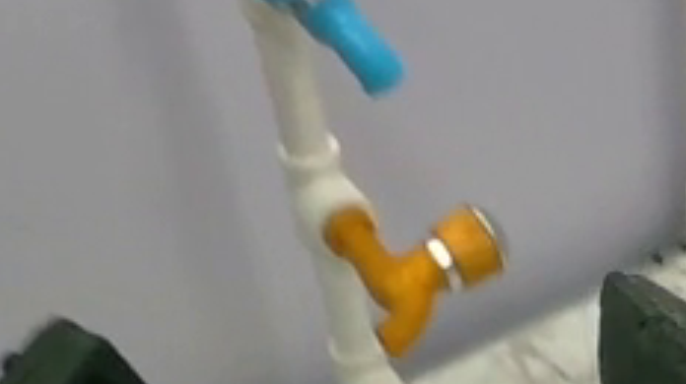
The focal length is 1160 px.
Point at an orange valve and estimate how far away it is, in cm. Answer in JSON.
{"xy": [462, 249], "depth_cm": 57.6}
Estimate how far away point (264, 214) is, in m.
0.857
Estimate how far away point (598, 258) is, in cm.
102.6
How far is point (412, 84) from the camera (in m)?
0.864
